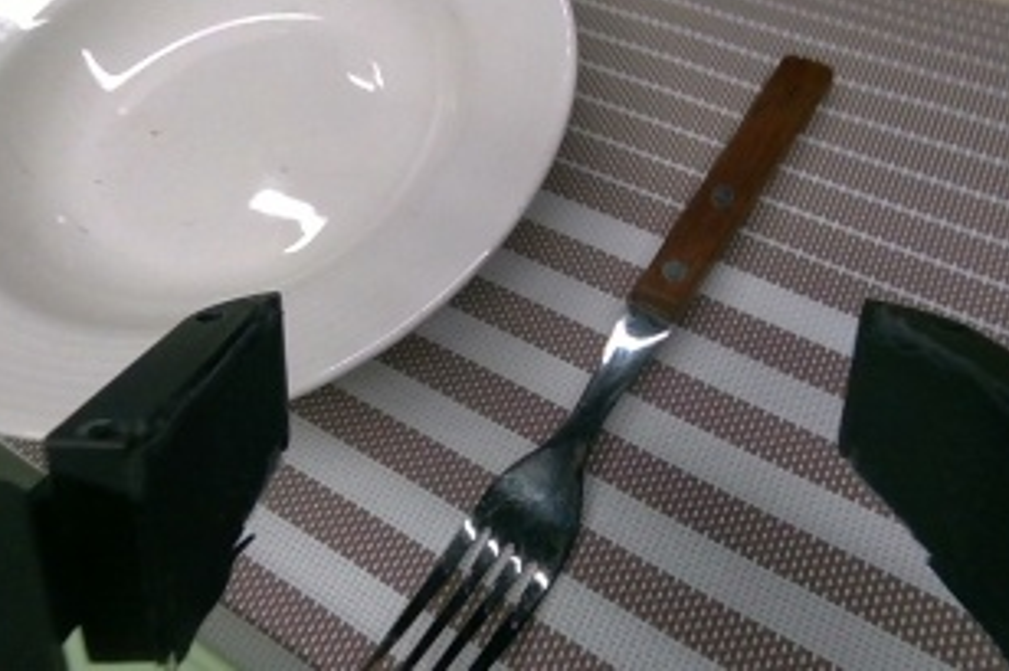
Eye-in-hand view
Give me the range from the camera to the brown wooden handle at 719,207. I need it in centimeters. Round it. about 19 centimeters
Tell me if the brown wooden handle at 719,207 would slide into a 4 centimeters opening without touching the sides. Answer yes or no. yes
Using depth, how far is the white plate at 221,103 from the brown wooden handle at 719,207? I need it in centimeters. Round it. about 16 centimeters
